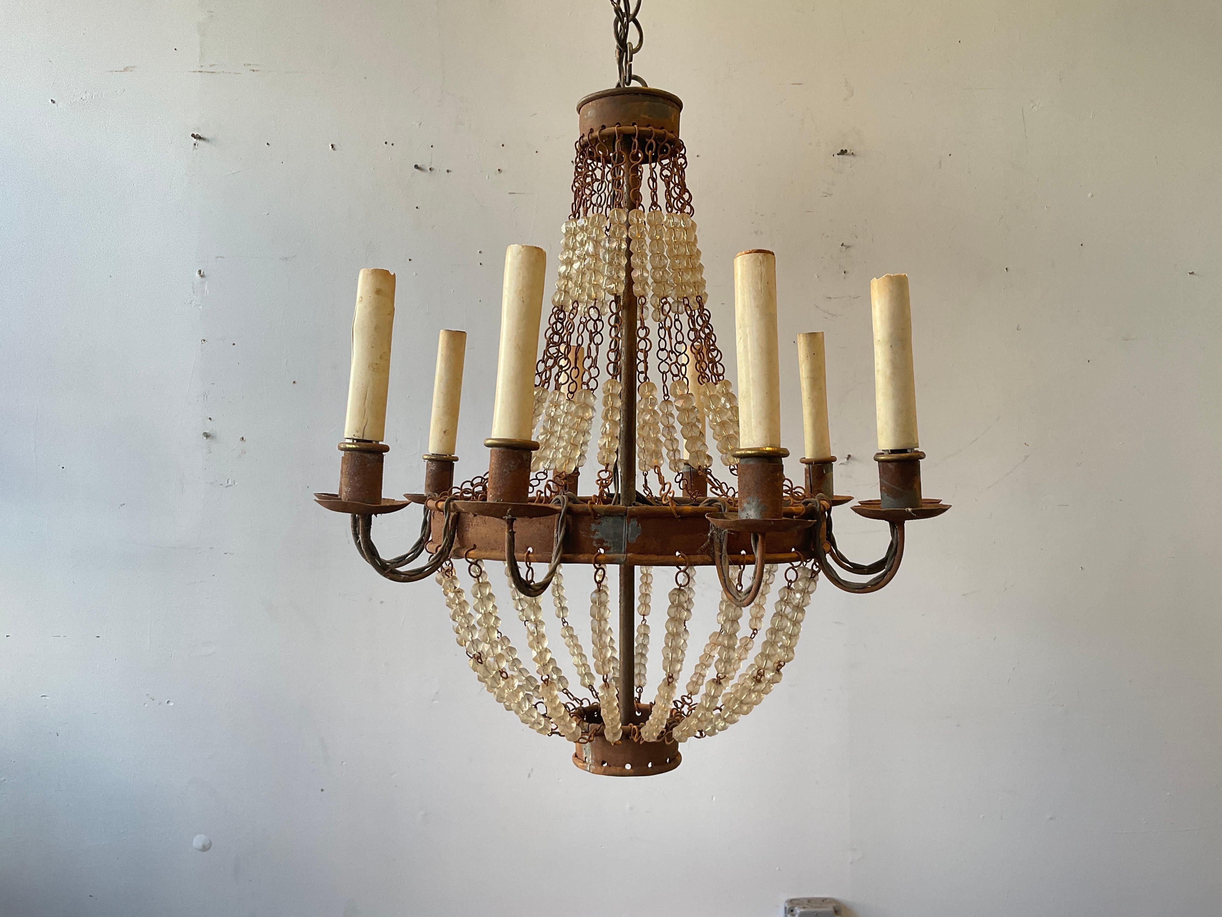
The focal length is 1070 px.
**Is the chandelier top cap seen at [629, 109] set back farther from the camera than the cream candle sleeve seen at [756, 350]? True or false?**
True.

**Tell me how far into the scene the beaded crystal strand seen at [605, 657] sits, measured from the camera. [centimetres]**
76.7 centimeters.

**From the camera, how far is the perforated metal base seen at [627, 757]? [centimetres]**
78.5 centimeters.

